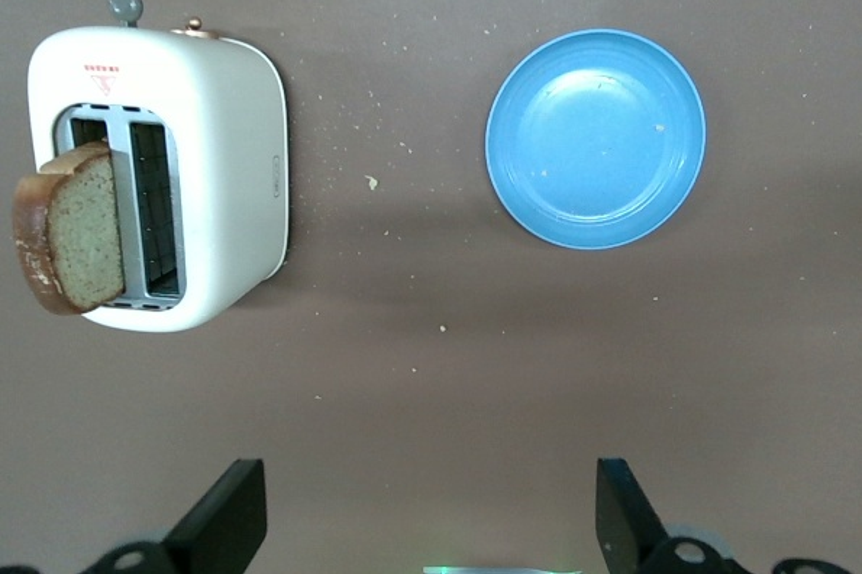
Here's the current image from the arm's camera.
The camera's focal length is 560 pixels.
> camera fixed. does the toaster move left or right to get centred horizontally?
right
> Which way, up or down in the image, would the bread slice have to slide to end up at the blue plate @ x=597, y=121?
up
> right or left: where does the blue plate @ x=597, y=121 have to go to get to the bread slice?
left
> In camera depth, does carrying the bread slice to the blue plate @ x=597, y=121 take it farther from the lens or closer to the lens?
farther
